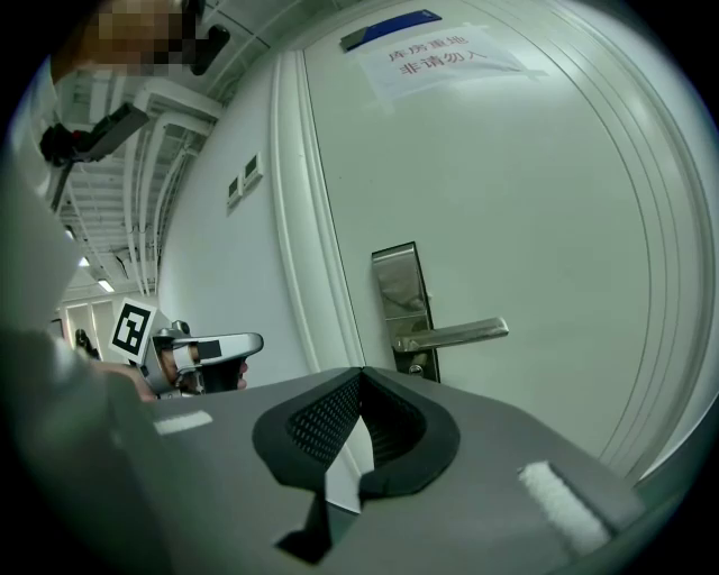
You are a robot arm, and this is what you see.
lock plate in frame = yes
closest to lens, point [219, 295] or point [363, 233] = point [363, 233]
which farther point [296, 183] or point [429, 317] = point [296, 183]
